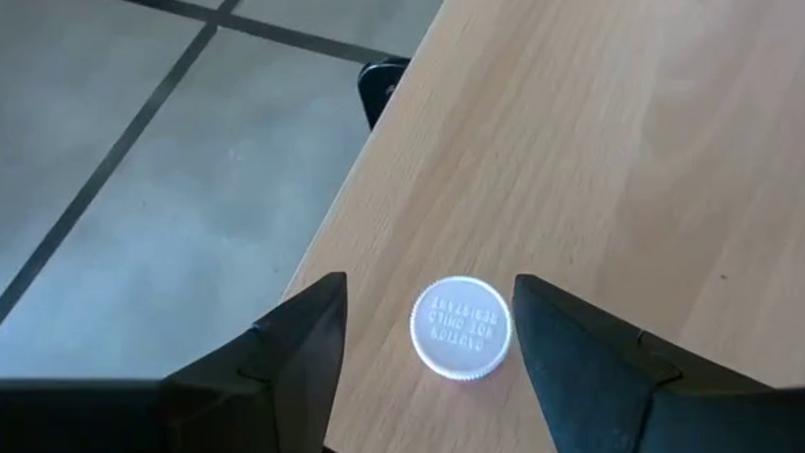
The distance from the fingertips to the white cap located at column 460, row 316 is 0.010m.
